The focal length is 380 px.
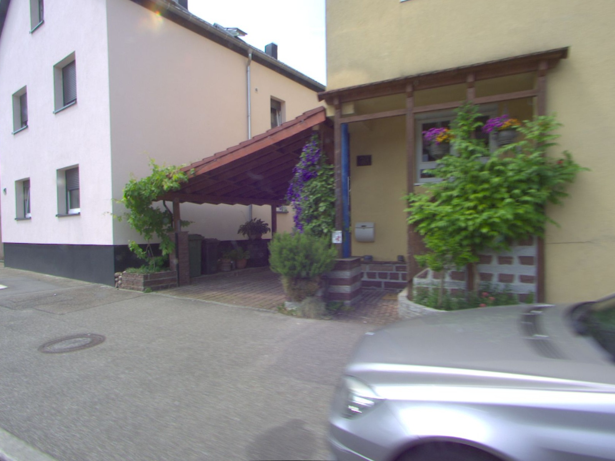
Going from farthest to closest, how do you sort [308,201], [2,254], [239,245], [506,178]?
[2,254]
[239,245]
[308,201]
[506,178]

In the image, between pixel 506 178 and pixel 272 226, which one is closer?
pixel 506 178

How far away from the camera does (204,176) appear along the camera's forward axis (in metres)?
8.39

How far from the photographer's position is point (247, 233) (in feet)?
36.3

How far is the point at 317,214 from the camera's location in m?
6.67

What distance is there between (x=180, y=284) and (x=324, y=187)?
4.45 metres

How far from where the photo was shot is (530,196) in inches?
202

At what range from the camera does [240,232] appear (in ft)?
37.4

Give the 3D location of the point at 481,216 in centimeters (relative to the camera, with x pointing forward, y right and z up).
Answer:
(524, 236, 19)

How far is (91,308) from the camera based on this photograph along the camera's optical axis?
21.5ft

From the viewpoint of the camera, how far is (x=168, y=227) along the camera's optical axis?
9.48 m

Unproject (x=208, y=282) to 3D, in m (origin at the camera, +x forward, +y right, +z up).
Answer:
(9.43, -2.52, -1.26)

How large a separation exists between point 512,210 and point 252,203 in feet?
24.4

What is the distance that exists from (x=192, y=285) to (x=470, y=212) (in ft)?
20.5

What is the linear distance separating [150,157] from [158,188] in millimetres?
1727

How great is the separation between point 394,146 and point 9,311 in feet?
25.4

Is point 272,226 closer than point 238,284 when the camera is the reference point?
No

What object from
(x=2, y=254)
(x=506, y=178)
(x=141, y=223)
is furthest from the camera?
(x=2, y=254)

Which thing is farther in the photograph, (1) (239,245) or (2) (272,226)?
(2) (272,226)

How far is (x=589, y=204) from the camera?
17.4ft

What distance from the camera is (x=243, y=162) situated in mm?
7920

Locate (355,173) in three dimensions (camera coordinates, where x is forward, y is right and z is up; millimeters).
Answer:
(7953, 996, 1137)

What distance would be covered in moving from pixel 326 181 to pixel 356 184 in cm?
142
